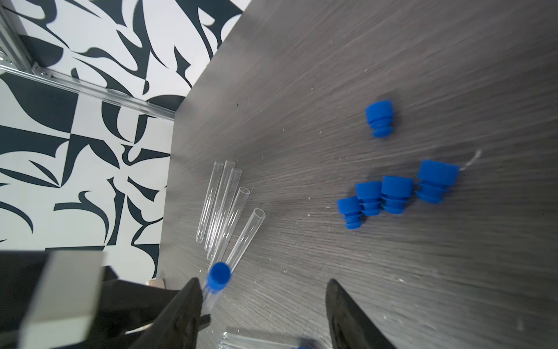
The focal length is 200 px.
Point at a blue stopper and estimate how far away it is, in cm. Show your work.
Position in the image: (438, 173)
Opposite edges: (431, 202), (441, 162)
Apparent size = √((441 − 431)² + (202 − 162)²) = 41 px
Actual size ≈ 2.1 cm
Distance = focal length × actual size / apparent size = 200 × 2.1 / 41 = 10.2 cm
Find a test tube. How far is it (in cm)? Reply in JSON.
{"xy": [243, 193], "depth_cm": 27.5}
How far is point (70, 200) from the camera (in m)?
0.580
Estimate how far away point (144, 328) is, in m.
0.157
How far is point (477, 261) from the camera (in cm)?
9.5
